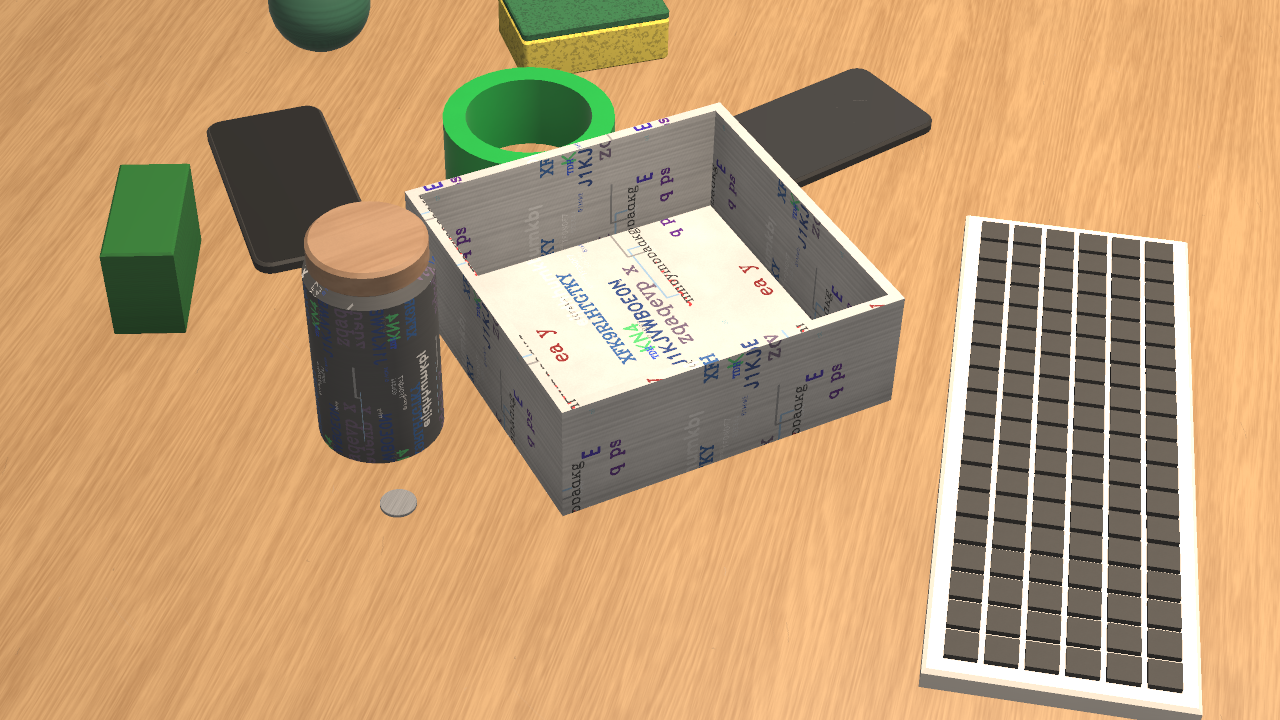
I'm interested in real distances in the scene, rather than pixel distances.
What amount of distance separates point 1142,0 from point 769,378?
537 millimetres

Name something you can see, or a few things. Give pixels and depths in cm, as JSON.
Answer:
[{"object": "block", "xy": [151, 249], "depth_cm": 112.5}, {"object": "phone", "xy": [834, 124], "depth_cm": 131.2}]

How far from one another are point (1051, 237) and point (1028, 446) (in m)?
0.179

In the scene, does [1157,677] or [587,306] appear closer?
[1157,677]

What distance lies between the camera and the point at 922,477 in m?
1.088

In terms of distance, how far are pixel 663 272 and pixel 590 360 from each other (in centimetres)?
8.8

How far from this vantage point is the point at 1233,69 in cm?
138.3

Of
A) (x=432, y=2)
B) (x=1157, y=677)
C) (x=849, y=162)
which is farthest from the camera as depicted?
(x=432, y=2)

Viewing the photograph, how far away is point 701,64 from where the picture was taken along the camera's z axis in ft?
4.510

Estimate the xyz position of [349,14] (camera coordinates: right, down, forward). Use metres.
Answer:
(-0.188, -0.223, 1.341)

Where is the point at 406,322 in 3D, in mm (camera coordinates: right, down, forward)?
(-115, -19, 1024)

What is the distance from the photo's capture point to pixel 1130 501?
3.457ft

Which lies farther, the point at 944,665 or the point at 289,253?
the point at 289,253

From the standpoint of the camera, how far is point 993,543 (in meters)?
1.030

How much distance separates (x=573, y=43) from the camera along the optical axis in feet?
4.415

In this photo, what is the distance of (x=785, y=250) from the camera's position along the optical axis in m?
1.180

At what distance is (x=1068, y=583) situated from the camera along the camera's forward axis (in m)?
1.012

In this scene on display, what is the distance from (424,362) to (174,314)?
0.181 metres
